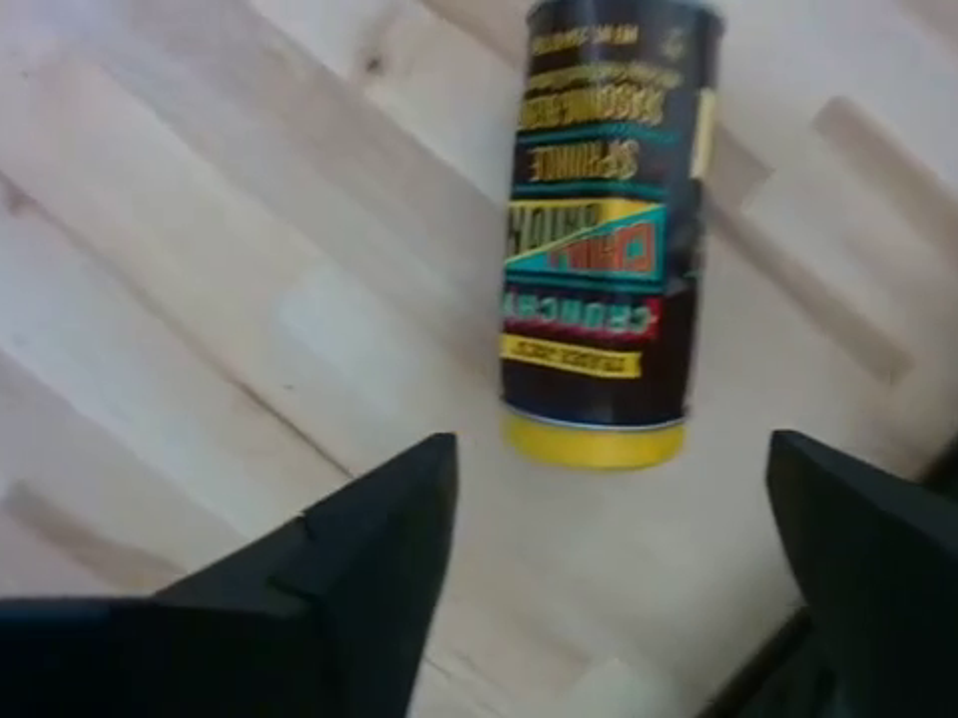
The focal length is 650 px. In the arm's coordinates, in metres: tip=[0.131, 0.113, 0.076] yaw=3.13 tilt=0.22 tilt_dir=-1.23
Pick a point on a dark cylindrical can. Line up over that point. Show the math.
Dark cylindrical can: at (601, 220)
Where the gripper would land: (627, 408)
Offset right in the picture: about -0.006 m
Offset up in the picture: about 0.043 m
Picture right, in the arm's axes = (cos(yaw), sin(yaw)) = (cos(3.13), sin(3.13)) = (-1.000, 0.012)
Picture up, in the arm's axes = (-sin(yaw), cos(yaw)) = (-0.012, -1.000)
Move = offset right * picture right + offset up * picture up = -0.006 * (-1.000, 0.012) + 0.043 * (-0.012, -1.000) = (0.005, -0.043) m
New position = tip + move = (0.131, 0.113) + (0.005, -0.043) = (0.136, 0.070) m
Distance to move = sqrt(0.005^2 + (-0.043)^2) = 0.043 m
Lined up before moving (within 0.02 m)? 0.043 >= 0.02, so no
